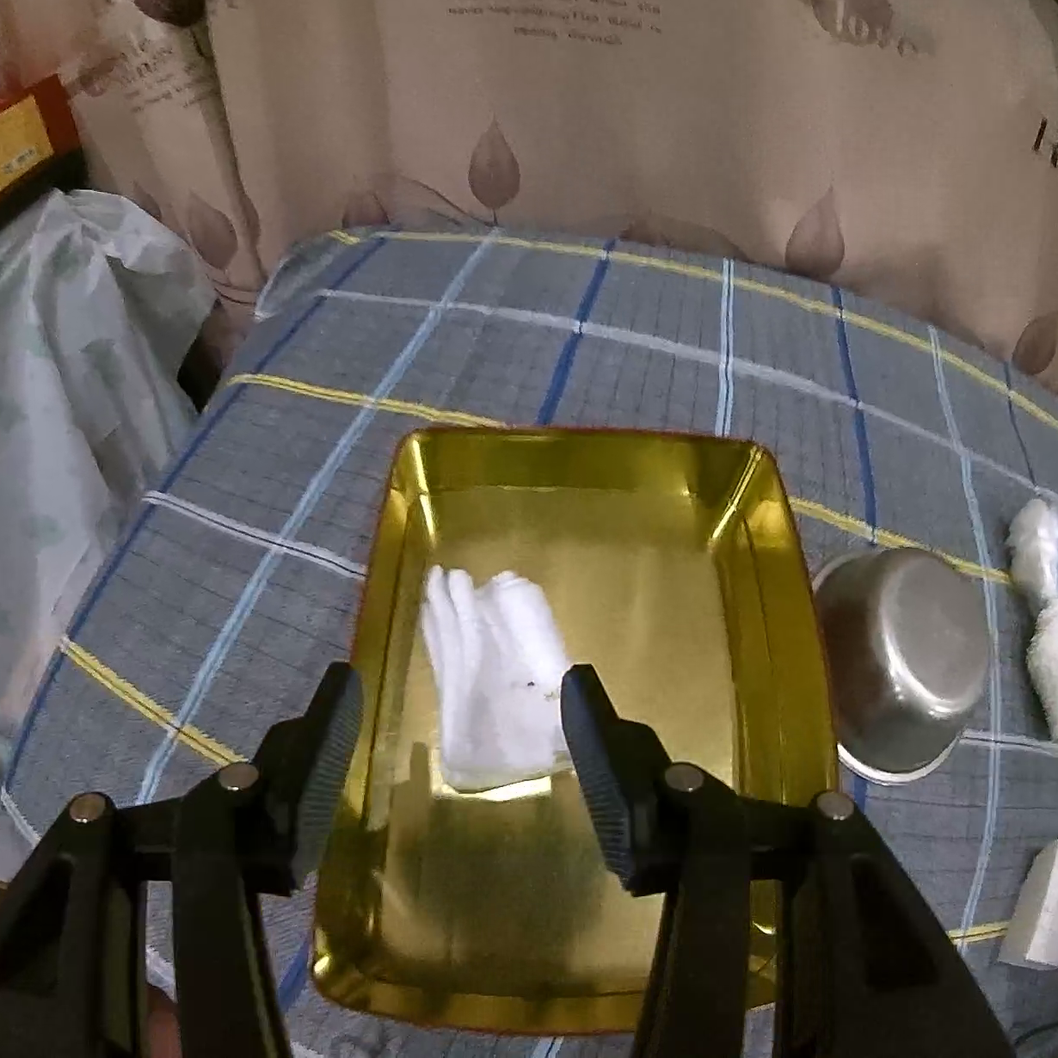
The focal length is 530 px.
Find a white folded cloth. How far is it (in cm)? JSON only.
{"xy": [500, 672], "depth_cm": 18.7}
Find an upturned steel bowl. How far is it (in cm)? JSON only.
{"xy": [900, 663], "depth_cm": 16.1}
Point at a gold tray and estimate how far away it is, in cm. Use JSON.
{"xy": [771, 629], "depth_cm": 20.2}
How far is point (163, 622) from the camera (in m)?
0.250
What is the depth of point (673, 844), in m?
0.064
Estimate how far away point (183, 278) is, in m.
0.610
